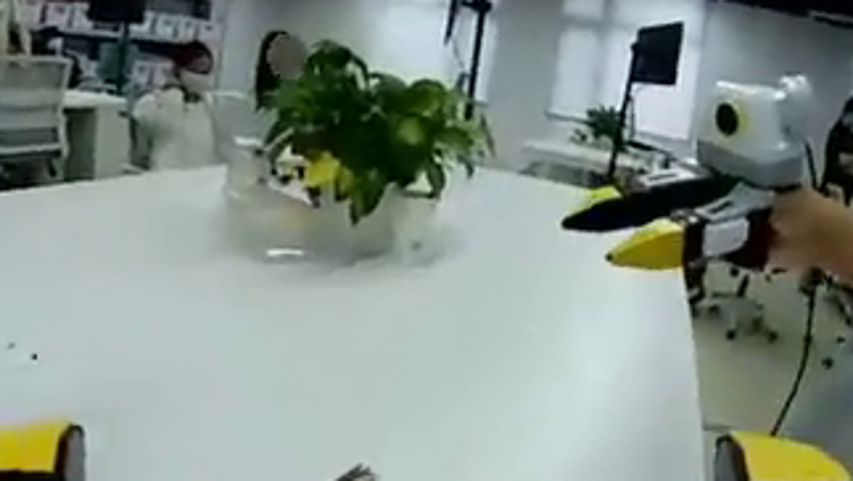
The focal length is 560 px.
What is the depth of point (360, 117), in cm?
84.3
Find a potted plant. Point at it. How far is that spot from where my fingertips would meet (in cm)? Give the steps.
Where the fingertips would meet: at (401, 393), depth ≈ 12.4 cm
Potted plant: at (378, 141), depth ≈ 84.4 cm
Ahead = object depth - fingertip depth = 84.4 - 12.4 = 72.0 cm
Right of the fingertips ≈ -4.8 cm
Down from the fingertips ≈ -10.7 cm
Total distance = sqrt(ahead^2 + right^2 + down^2) = sqrt(72.0^2 + (-4.8)^2 + (-10.7)^2) = 72.9 cm
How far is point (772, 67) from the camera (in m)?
4.819
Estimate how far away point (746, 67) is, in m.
4.943
